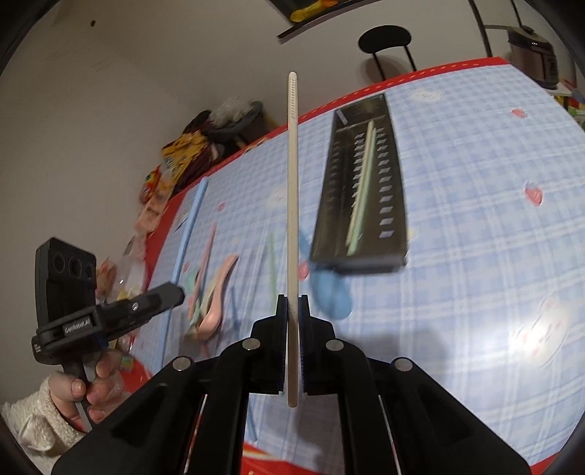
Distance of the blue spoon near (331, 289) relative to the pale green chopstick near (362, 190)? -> 13.5 centimeters
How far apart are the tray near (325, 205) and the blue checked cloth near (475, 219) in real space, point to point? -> 16.7 centimeters
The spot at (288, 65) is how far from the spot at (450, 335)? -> 128.1 centimeters
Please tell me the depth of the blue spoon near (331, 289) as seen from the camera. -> 21.7 centimeters
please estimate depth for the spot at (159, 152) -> 101.3 centimeters
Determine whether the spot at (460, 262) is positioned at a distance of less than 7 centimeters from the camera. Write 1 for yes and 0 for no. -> 0
